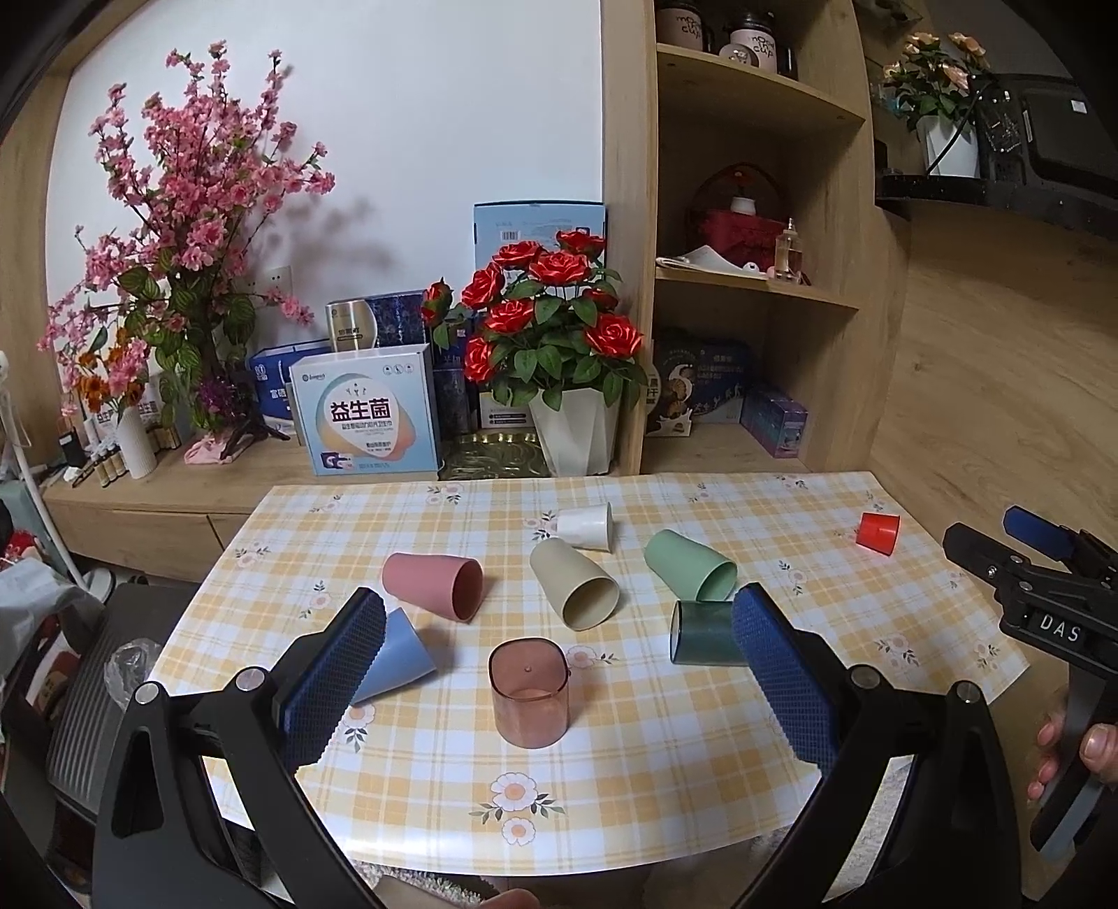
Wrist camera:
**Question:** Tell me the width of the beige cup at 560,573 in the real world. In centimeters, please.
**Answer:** roughly 6 cm

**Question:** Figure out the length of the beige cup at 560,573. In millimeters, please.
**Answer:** roughly 117 mm

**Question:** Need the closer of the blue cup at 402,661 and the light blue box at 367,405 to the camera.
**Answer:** the blue cup

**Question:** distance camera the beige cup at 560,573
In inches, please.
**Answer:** roughly 18 in

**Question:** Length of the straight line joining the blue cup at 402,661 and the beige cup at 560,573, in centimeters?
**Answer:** roughly 19 cm

